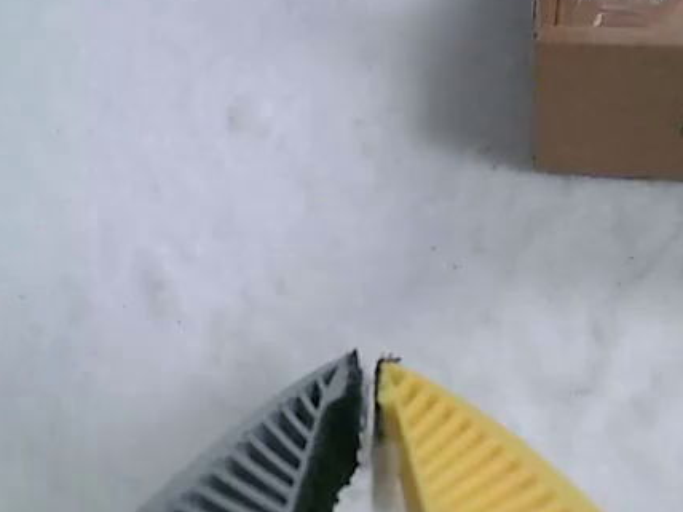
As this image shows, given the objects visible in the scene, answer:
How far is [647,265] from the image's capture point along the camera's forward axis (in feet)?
0.55

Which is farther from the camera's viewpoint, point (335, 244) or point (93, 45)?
point (93, 45)

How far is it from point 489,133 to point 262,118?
0.07 meters

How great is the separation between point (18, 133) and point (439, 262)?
0.15 metres

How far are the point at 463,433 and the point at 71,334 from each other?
131mm

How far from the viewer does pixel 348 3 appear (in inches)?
9.03

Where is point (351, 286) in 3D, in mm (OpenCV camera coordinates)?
(3, 8, 187)

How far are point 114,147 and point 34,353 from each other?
66 millimetres

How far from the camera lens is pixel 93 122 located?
0.23 m

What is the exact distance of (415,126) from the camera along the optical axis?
7.99 inches

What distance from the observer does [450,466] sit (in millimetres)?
103

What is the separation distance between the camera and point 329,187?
20.2cm

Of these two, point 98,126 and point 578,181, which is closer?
point 578,181

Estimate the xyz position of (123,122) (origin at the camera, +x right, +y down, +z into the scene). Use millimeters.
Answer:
(-68, -42, 232)

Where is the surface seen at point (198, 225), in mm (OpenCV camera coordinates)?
(-40, -9, 208)

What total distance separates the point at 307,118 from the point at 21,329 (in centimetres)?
9.9

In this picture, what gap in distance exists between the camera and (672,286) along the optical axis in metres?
0.17

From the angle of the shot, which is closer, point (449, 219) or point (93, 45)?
point (449, 219)

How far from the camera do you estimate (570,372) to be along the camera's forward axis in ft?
0.54

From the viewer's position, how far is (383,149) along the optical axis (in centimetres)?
20.3

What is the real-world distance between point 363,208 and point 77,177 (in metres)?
0.09
